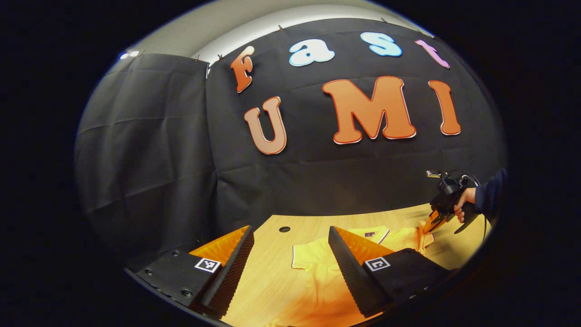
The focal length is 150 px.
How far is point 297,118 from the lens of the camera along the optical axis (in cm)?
66.9

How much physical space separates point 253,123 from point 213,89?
0.519m

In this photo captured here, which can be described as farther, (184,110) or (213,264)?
(184,110)

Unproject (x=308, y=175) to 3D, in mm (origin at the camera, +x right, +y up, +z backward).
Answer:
(92, -50, -727)

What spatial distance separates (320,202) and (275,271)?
1.537ft

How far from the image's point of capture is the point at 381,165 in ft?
1.898

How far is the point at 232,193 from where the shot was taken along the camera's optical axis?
2.983 ft

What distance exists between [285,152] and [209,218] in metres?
0.724

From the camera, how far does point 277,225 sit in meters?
0.722

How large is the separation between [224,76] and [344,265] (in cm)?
116.7

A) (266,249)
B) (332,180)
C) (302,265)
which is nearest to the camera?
(302,265)

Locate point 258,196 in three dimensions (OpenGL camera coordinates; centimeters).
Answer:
(-20.3, -21.4, -88.0)

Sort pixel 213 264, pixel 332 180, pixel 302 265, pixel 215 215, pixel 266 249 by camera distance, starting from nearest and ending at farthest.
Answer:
pixel 213 264
pixel 302 265
pixel 266 249
pixel 332 180
pixel 215 215

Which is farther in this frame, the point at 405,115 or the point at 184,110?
the point at 184,110

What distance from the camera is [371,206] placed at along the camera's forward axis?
64.3 centimetres

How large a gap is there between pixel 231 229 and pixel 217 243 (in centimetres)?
96.4

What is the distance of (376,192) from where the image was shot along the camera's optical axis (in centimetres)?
61.7

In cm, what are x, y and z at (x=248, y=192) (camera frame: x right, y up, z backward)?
(-26.7, -18.8, -88.8)

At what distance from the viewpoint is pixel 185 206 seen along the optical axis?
27.83 inches

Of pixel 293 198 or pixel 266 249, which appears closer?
pixel 266 249

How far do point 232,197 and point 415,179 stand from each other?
1081 millimetres

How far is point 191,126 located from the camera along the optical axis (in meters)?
0.790

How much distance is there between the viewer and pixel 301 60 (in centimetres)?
56.9
